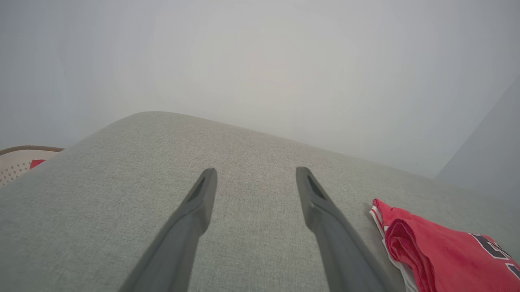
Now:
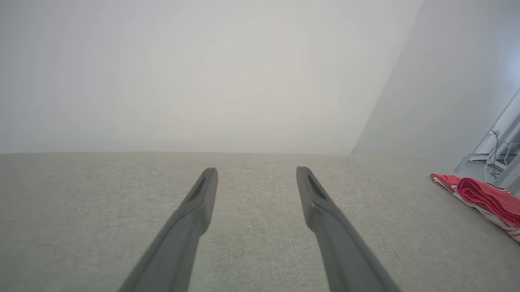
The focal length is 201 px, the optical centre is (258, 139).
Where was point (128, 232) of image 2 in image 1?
[265, 159]
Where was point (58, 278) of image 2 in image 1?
[234, 169]
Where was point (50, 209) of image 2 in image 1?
[219, 138]
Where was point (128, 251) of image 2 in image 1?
[267, 167]
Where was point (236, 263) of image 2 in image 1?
[331, 192]
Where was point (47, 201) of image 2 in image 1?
[215, 134]
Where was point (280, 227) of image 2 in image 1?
[360, 184]
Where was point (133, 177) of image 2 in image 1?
[260, 133]
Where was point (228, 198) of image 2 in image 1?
[323, 160]
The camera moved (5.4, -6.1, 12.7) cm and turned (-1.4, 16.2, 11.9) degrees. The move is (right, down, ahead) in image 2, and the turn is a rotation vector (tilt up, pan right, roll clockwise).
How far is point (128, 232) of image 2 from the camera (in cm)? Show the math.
Match in image 1: (265, 159)
Lens distortion: small
Corrected for the turn = (265, 159) rotated by (1.4, -16.2, -11.9) degrees = (211, 159)
Disparity in x = 211 - 128 = 83 px
Pixels from centre = 211 - 258 = -47 px
Depth = (focal length × move right - pixels from centre × move ahead) / disparity = (201 × 5.4 - (-47) × 12.7) / 83 = (1085.4 - (-596.9)) / 83 = 1682.3 / 83 = 20.3 cm
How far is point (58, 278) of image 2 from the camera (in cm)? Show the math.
Match in image 1: (234, 169)
Lens distortion: too large to triangulate
Estimated depth ≈ 15.0 cm
